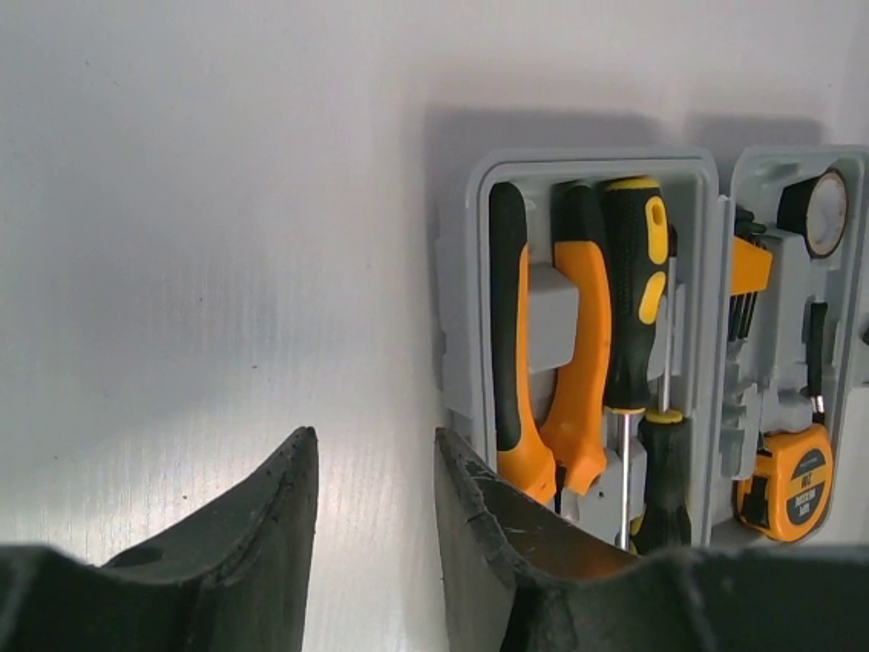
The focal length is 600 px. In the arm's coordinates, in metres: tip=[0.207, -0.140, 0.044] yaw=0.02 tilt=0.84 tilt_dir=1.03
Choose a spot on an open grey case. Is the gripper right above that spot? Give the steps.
Open grey case: at (584, 158)
Going straight down, the gripper lands at: (316, 413)
Offset right in the picture ≈ 0.085 m
Offset up in the picture ≈ 0.075 m
Picture right, in the arm's axes = (cos(yaw), sin(yaw)) = (cos(0.02), sin(0.02)) = (1.000, 0.020)
Picture up, in the arm's axes = (-sin(yaw), cos(yaw)) = (-0.020, 1.000)
Move = offset right * picture right + offset up * picture up = 0.085 * (1.000, 0.020) + 0.075 * (-0.020, 1.000) = (0.084, 0.077) m
New position = tip + move = (0.207, -0.140) + (0.084, 0.077) = (0.291, -0.063) m
Distance to move = sqrt(0.084^2 + 0.077^2) = 0.114 m
Lined up (within 0.02 m)? 0.114 >= 0.02, so no
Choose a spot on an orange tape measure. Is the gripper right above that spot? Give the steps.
Orange tape measure: at (790, 485)
Going straight down, the gripper lands at: (316, 413)
Offset right in the picture ≈ 0.241 m
Offset up in the picture ≈ -0.067 m
Picture right, in the arm's axes = (cos(yaw), sin(yaw)) = (cos(0.02), sin(0.02)) = (1.000, 0.020)
Picture up, in the arm's axes = (-sin(yaw), cos(yaw)) = (-0.020, 1.000)
Move = offset right * picture right + offset up * picture up = 0.241 * (1.000, 0.020) + (-0.067) * (-0.020, 1.000) = (0.242, -0.062) m
New position = tip + move = (0.207, -0.140) + (0.242, -0.062) = (0.449, -0.202) m
Distance to move = sqrt(0.242^2 + (-0.062)^2) = 0.250 m
Lined up (within 0.02 m)? 0.250 >= 0.02, so no
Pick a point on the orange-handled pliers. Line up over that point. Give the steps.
Orange-handled pliers: at (584, 355)
Going straight down, the gripper lands at: (316, 413)
Offset right in the picture ≈ 0.093 m
Offset up in the picture ≈ 0.011 m
Picture right, in the arm's axes = (cos(yaw), sin(yaw)) = (cos(0.02), sin(0.02)) = (1.000, 0.020)
Picture up, in the arm's axes = (-sin(yaw), cos(yaw)) = (-0.020, 1.000)
Move = offset right * picture right + offset up * picture up = 0.093 * (1.000, 0.020) + 0.011 * (-0.020, 1.000) = (0.093, 0.013) m
New position = tip + move = (0.207, -0.140) + (0.093, 0.013) = (0.300, -0.127) m
Distance to move = sqrt(0.093^2 + 0.013^2) = 0.094 m
Lined up already (within 0.02 m)? 0.094 >= 0.02, so no
